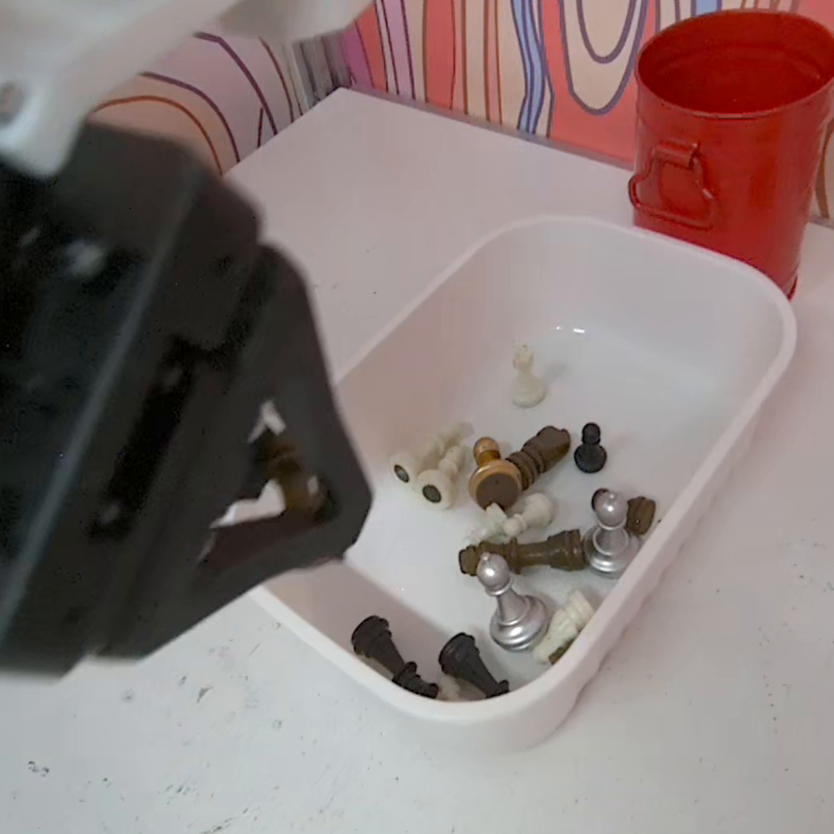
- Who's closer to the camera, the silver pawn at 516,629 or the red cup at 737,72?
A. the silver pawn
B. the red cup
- A. the silver pawn
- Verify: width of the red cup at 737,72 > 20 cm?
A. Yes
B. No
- B. No
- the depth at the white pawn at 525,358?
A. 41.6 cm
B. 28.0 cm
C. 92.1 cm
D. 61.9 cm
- A. 41.6 cm
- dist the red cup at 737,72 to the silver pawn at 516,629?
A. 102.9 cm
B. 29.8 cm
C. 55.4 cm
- B. 29.8 cm
